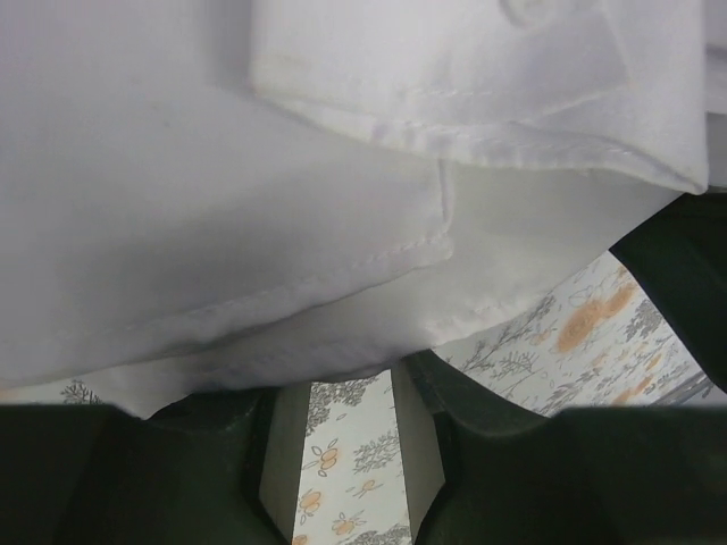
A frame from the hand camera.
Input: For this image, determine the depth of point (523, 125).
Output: Its depth is about 144 mm.
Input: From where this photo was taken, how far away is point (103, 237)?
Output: Depth: 111 mm.
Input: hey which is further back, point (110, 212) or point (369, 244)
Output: Point (369, 244) is the farther one.
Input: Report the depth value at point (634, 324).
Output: Estimated at 367 mm.
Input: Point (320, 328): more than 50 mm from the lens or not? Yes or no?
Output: yes
